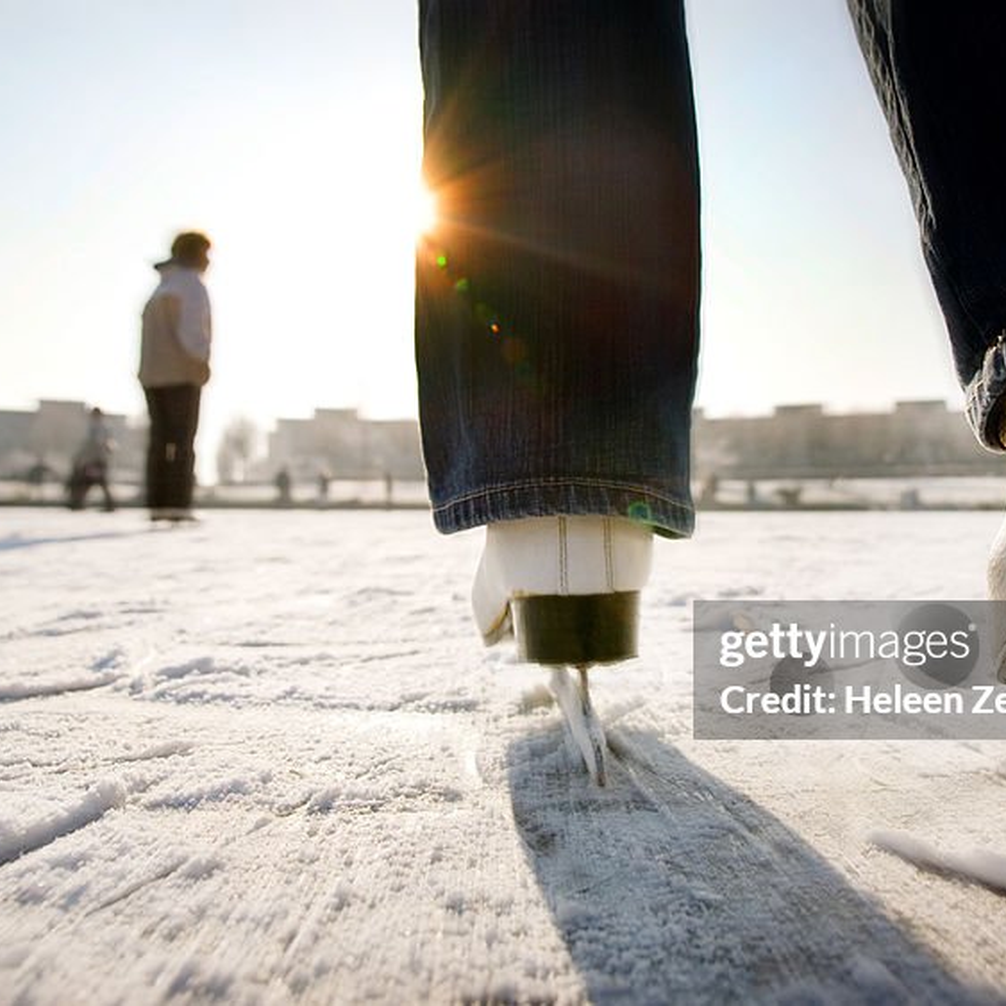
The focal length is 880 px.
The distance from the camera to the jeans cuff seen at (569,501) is 58.9 centimeters.
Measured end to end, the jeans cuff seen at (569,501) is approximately 17.6 centimeters.
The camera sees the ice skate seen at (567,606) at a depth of 58.9 centimeters.
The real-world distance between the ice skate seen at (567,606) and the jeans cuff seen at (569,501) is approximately 7.0 centimeters.
